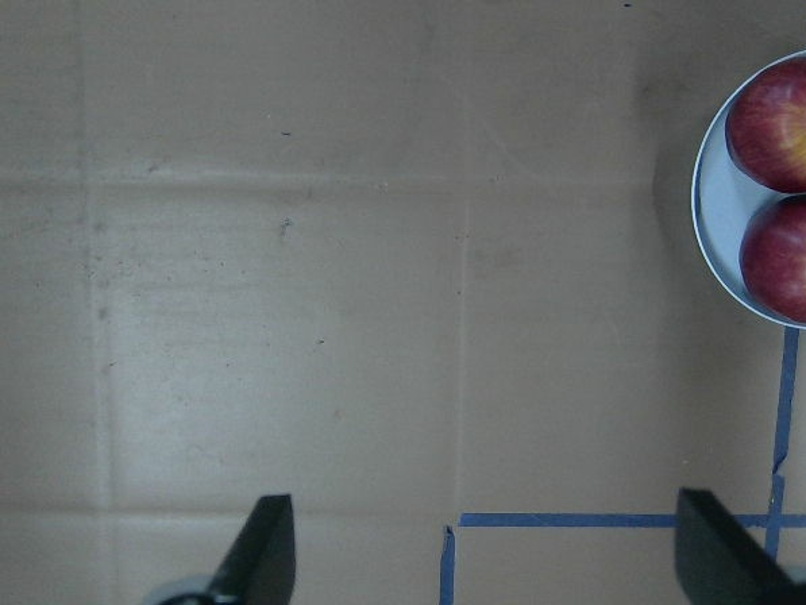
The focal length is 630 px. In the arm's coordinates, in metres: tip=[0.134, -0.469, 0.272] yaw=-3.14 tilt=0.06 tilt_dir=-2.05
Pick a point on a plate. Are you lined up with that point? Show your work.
Plate: pixel (727, 199)
Spot straight below the gripper: (445, 345)
Error right in the image ≈ 0.189 m
Error up in the image ≈ 0.096 m
Image right, in the arm's axes = (cos(yaw), sin(yaw)) = (cos(-3.14), sin(-3.14)) = (-1.000, -0.002)
Image up, in the arm's axes = (-sin(yaw), cos(yaw)) = (0.002, -1.000)
Move = error right · image right + error up · image up = 0.189 · (-1.000, -0.002) + 0.096 · (0.002, -1.000) = (-0.189, -0.096) m
Goal = tip + move = (0.134, -0.469) + (-0.189, -0.096) = (-0.055, -0.565) m
Length of the move = √((-0.189)² + (-0.096)²) = 0.212 m
Lined up (within 0.02 m)? 0.212 ≥ 0.02, so no
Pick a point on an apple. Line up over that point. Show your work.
Apple: pixel (797, 119)
Spot straight below the gripper: (445, 345)
Error right in the image ≈ 0.198 m
Error up in the image ≈ 0.136 m
Image right, in the arm's axes = (cos(yaw), sin(yaw)) = (cos(-3.14), sin(-3.14)) = (-1.000, -0.002)
Image up, in the arm's axes = (-sin(yaw), cos(yaw)) = (0.002, -1.000)
Move = error right · image right + error up · image up = 0.198 · (-1.000, -0.002) + 0.136 · (0.002, -1.000) = (-0.198, -0.136) m
Goal = tip + move = (0.134, -0.469) + (-0.198, -0.136) = (-0.064, -0.605) m
Length of the move = √((-0.198)² + (-0.136)²) = 0.240 m
Lined up before moving (within 0.02 m)? 0.240 ≥ 0.02, so no
